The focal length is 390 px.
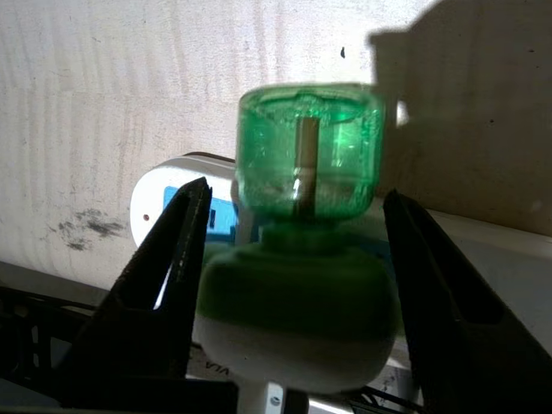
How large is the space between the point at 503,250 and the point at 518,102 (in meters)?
0.05

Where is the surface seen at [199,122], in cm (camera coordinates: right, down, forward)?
(-3.5, -3.9, 17.9)

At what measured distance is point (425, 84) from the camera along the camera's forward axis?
0.477 ft

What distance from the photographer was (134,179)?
200 mm

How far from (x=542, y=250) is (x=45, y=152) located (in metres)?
0.24

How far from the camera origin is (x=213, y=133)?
178 millimetres

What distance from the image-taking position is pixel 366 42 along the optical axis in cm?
14.8

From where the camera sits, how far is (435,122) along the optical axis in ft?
0.48

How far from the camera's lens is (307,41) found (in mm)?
155

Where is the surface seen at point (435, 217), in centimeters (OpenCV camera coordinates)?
(5.8, 0.4, 14.3)

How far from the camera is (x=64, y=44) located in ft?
0.64

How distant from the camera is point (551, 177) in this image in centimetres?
14.0

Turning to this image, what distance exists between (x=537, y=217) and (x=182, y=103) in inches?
6.06

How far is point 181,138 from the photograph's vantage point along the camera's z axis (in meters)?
0.18

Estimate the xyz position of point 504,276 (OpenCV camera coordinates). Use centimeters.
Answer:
(7.4, 2.3, 12.7)

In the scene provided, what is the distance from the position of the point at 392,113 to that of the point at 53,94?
0.18 metres

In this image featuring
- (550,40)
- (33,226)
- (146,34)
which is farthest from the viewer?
(33,226)

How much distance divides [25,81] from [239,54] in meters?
0.13

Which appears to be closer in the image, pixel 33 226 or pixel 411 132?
pixel 411 132

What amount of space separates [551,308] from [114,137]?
19.8 centimetres

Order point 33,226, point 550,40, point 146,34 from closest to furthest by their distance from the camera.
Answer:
1. point 550,40
2. point 146,34
3. point 33,226

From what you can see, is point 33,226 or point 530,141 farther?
point 33,226

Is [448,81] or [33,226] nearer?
[448,81]
